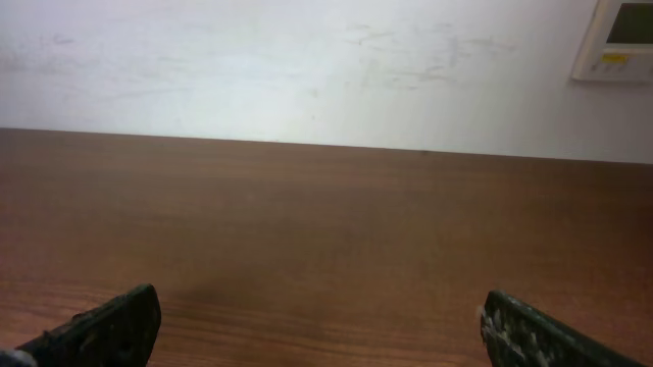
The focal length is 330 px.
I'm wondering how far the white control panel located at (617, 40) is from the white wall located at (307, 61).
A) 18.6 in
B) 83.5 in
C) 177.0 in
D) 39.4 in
A
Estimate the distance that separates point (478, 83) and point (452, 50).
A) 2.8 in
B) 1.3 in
A
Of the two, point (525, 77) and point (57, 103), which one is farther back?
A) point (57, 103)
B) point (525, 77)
A
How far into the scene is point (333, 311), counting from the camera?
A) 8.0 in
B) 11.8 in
B
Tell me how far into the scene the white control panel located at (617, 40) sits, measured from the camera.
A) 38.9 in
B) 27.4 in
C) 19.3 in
C
